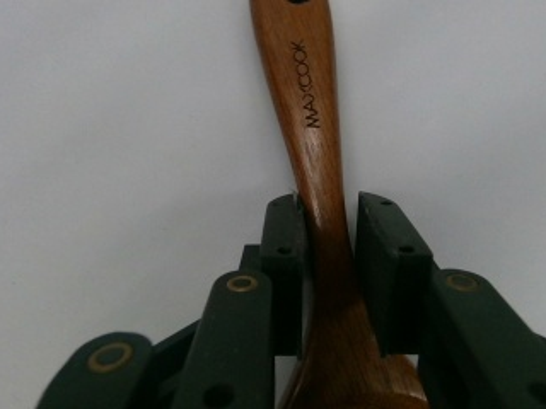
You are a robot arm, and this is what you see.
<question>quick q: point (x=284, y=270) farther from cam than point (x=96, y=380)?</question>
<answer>Yes.</answer>
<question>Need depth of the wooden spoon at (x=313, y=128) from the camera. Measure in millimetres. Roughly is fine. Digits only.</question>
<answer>92</answer>
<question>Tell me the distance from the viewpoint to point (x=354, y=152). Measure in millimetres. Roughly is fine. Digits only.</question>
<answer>116</answer>
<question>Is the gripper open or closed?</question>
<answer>The gripper is partly open, with its jaws on either side of a wooden utensil.</answer>
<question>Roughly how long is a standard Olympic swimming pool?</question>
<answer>50 metres</answer>
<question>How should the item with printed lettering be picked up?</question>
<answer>Grip it firmly but gently around its narrow neck so the smooth surface doesn't slip or get scratched.</answer>
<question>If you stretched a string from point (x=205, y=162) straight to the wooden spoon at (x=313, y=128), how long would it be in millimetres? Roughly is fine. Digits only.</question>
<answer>40</answer>
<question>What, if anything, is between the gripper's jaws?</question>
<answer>A brown wooden utensil</answer>
